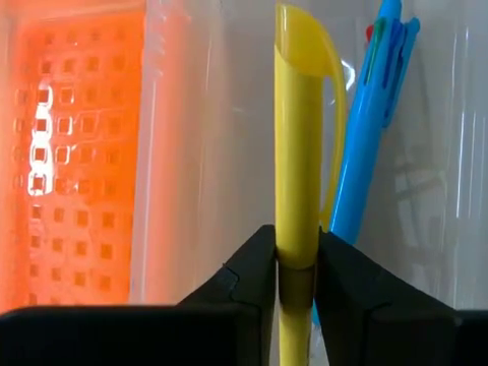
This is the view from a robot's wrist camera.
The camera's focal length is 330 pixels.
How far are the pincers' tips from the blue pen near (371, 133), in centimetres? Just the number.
5.6
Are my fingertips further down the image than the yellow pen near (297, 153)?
yes
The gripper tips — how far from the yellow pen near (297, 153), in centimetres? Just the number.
4.4
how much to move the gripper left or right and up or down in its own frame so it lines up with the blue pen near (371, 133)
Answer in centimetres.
3.2 to the right, 3.0 up
